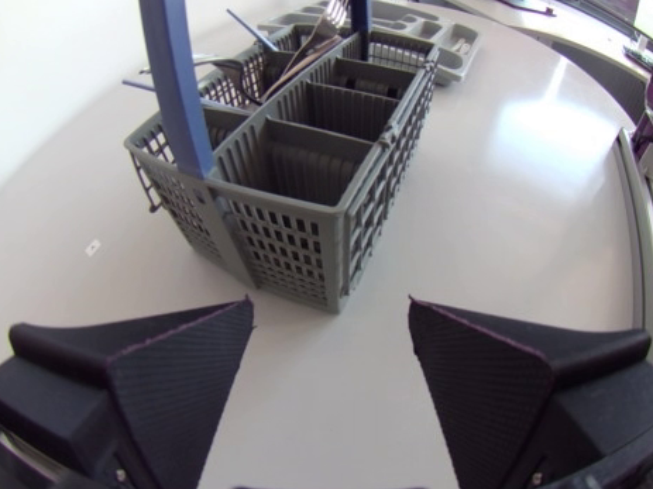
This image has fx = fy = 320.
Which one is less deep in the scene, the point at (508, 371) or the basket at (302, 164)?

the point at (508, 371)

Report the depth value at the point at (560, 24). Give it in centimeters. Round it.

81 centimetres

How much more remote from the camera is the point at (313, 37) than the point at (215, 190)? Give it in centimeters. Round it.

8 centimetres

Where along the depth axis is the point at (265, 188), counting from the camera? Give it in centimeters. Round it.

20 centimetres

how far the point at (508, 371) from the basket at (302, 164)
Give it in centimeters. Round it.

16 centimetres

